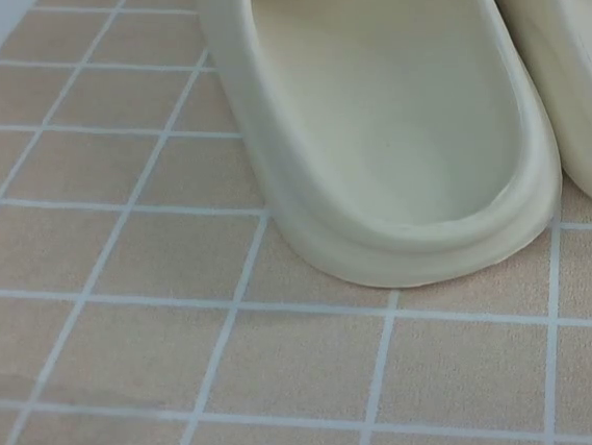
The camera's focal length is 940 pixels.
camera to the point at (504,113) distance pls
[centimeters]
29.8
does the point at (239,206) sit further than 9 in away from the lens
Yes.
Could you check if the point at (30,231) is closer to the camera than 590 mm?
Yes.
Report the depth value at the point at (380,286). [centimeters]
27.9
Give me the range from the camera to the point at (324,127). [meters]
0.318
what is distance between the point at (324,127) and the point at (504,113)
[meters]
0.061
